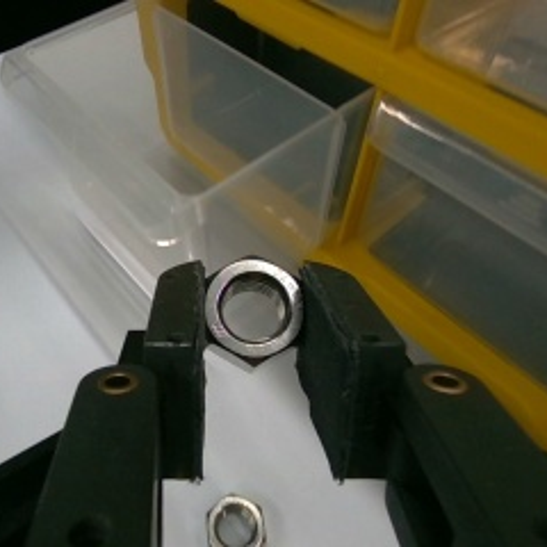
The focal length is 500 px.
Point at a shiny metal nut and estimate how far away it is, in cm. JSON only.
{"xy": [233, 511], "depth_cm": 18.8}
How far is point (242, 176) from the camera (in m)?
0.148
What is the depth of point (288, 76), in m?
0.208
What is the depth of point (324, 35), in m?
0.174
